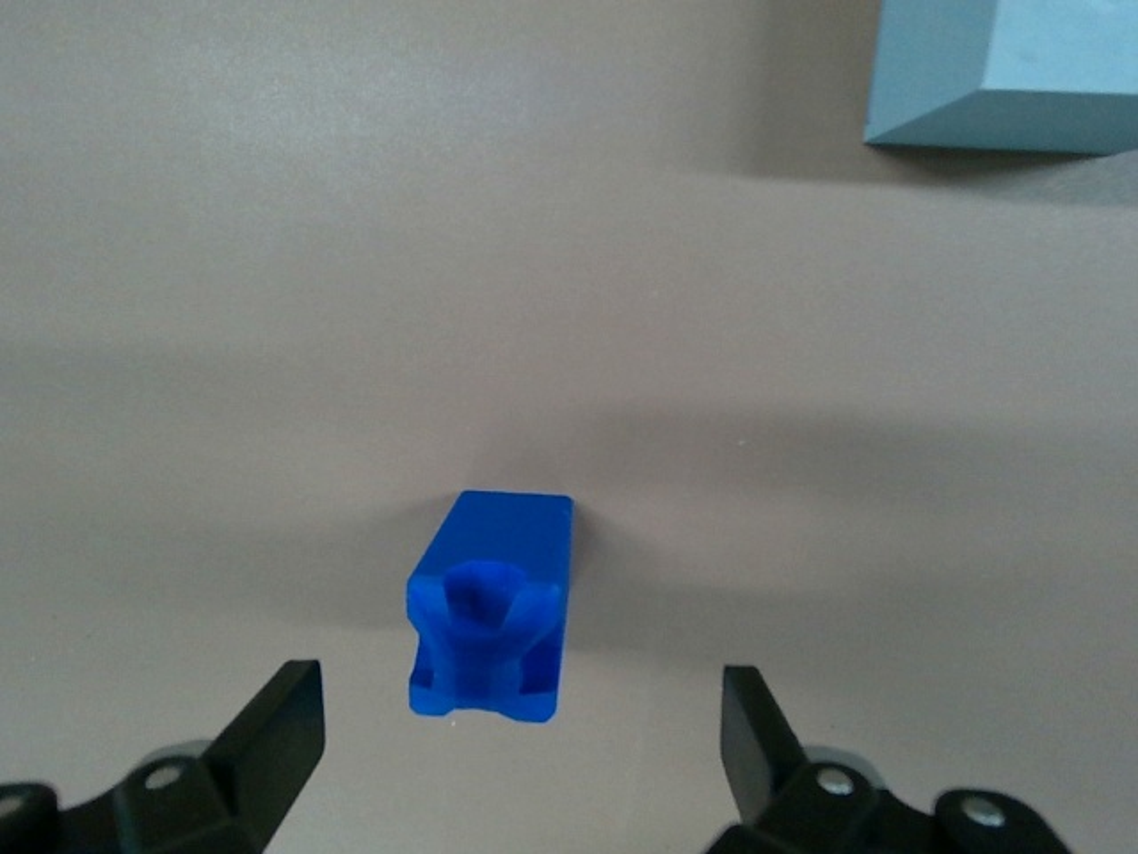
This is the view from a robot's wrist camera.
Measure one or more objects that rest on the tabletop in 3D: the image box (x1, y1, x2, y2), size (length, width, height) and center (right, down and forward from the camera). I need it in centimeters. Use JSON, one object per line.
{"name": "blue plastic block", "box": [407, 491, 573, 722], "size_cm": [4.4, 4.4, 8.8], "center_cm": [-2.3, 5.4, 23.3]}

